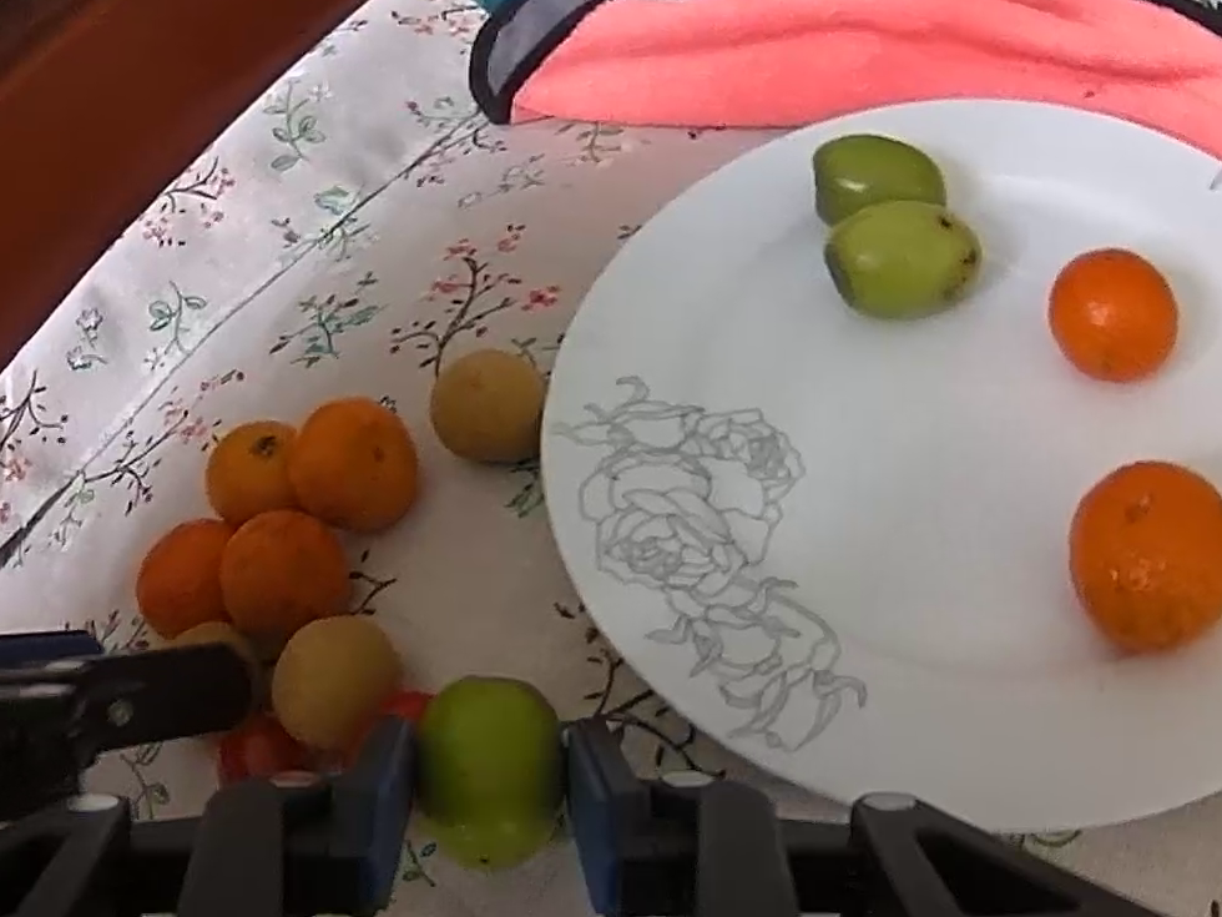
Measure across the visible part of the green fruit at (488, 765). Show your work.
True span ≈ 2.9 cm
Endpoints: (488, 678), (488, 867)
Apparent span = 867 - 678 = 189 px
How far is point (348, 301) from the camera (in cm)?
30.2
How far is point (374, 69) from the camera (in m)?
0.357
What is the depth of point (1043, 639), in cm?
14.7
